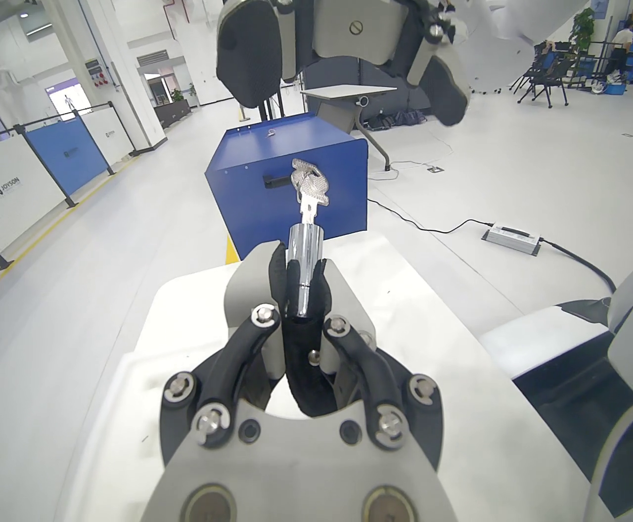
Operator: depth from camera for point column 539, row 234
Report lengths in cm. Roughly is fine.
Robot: I'd estimate 139 cm.
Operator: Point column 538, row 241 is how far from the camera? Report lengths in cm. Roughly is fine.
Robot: The depth is 126 cm.
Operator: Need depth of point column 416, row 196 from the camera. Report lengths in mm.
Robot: Around 1961 mm.
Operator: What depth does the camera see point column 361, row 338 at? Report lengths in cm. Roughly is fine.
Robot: Close to 9 cm.
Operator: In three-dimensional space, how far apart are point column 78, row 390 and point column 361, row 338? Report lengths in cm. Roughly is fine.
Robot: Straight line: 163 cm.
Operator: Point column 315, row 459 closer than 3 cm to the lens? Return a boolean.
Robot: False
